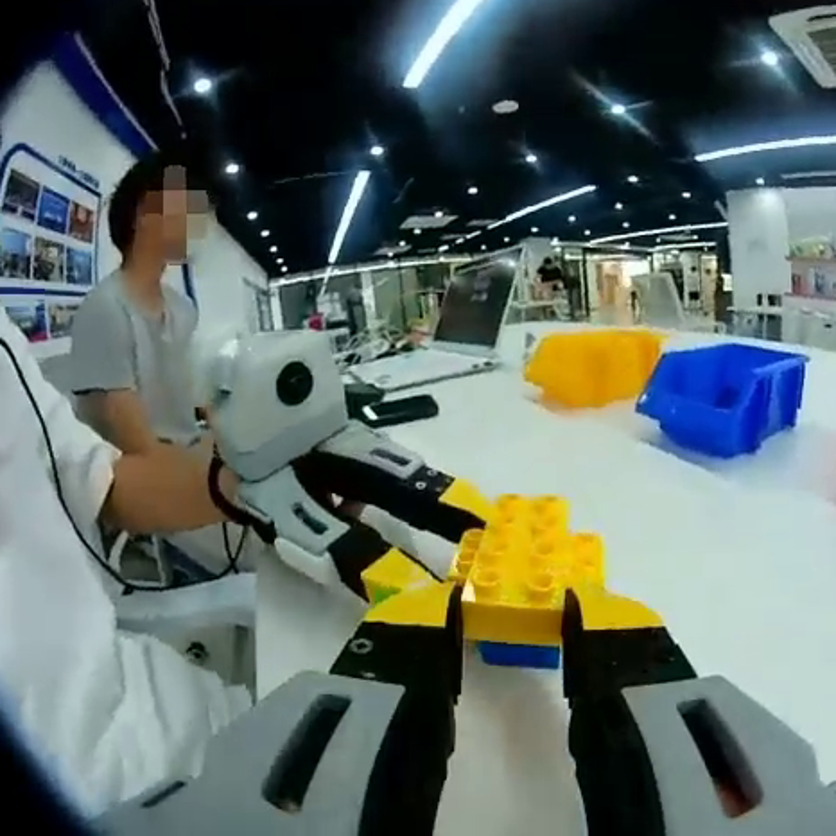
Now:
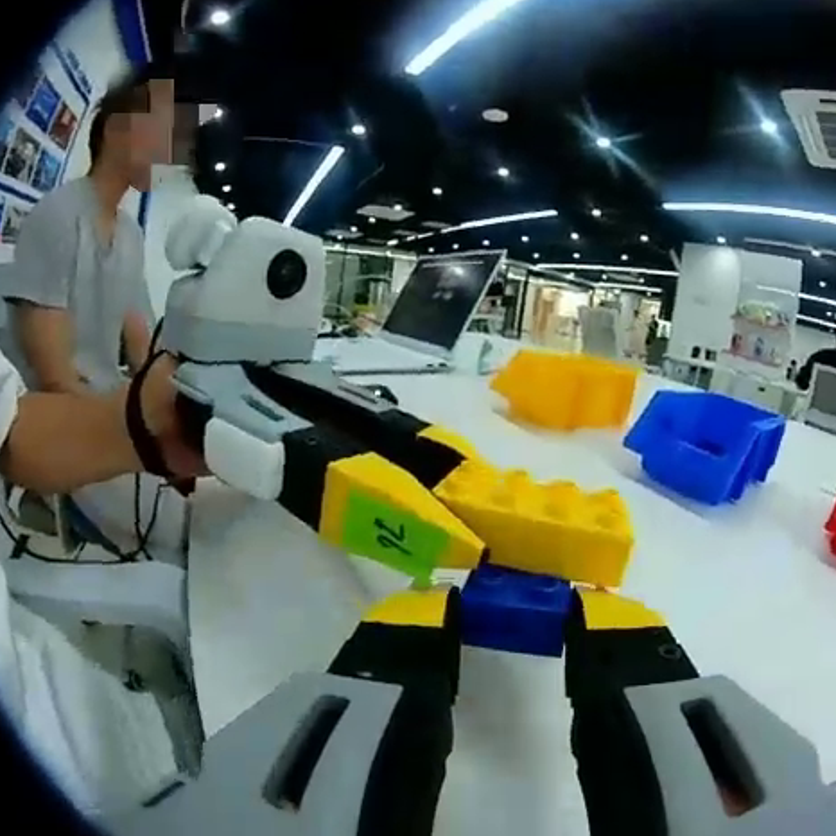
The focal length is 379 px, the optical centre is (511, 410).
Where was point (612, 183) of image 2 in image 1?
[638, 148]
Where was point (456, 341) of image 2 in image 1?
[497, 338]
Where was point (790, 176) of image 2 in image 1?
[806, 103]
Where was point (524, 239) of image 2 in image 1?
[571, 219]
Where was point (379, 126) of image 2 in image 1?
[395, 143]
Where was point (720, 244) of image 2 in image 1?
[760, 186]
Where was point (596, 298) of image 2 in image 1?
[656, 263]
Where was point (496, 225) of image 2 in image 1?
[539, 210]
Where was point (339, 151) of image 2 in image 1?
[366, 174]
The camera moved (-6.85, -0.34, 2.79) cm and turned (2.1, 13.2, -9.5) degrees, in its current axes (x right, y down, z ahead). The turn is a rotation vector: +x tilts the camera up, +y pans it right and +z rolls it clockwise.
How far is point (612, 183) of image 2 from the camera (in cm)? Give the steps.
Match in image 1: (638, 148)
Lens distortion: too large to triangulate
Depth ≈ 354.2 cm
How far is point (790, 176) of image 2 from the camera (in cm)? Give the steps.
Match in image 1: (806, 103)
Lens distortion: too large to triangulate
Depth ≈ 216.6 cm
